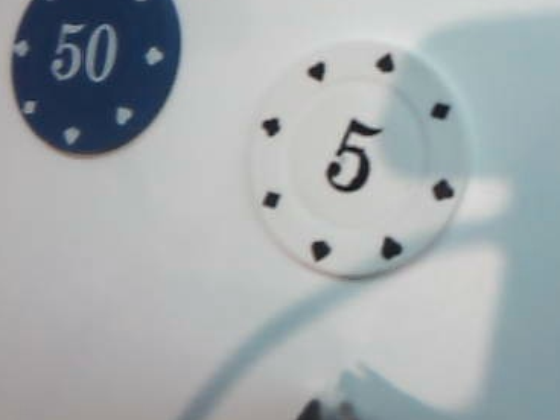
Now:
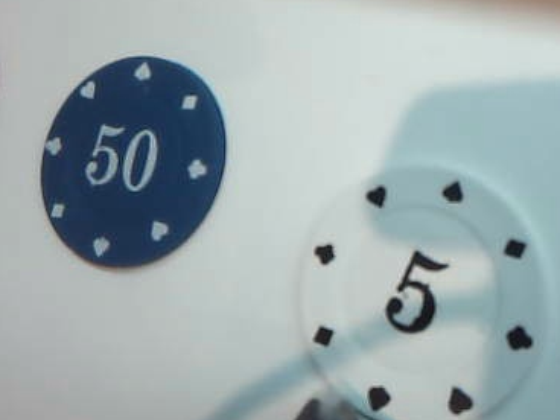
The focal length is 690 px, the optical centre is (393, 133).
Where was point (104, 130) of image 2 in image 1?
[65, 28]
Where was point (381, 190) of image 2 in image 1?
[320, 66]
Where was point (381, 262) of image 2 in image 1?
[321, 131]
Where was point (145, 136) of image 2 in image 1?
[104, 30]
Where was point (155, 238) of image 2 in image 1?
[121, 123]
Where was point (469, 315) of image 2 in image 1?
[399, 173]
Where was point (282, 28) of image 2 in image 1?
out of view
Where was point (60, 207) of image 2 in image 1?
[31, 104]
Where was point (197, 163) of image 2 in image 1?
[153, 50]
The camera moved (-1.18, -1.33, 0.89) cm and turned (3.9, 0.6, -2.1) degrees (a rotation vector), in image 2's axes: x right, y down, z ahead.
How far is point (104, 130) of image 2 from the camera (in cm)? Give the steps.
Same point in image 1: (65, 28)
Lens distortion: small
With the camera's turn undone = (65, 28) rotated by (-3.9, -0.6, 2.1) degrees = (62, 63)
Disparity in y = 63 - 130 = -67 px
Pixels from centre = 63 - 133 = -70 px
Depth = (focal length · move down - pixels from centre · move ahead) / disparity = (690 · (-1.33) - (-70) · 0.89) / (-67) = (-917.7 - (-62.3)) / (-67) = -855.4 / (-67) = 12.8 cm
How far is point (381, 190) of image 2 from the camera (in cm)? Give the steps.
Same point in image 1: (320, 66)
Lens distortion: small
With the camera's turn undone = (320, 66) rotated by (-3.9, -0.6, 2.1) degrees = (315, 110)
Disparity in y = 110 - 190 = -80 px
Pixels from centre = 110 - 133 = -23 px
Depth = (focal length · move down - pixels from centre · move ahead) / disparity = (690 · (-1.33) - (-23) · 0.89) / (-80) = (-917.7 - (-20.47)) / (-80) = -897.23 / (-80) = 11.2 cm
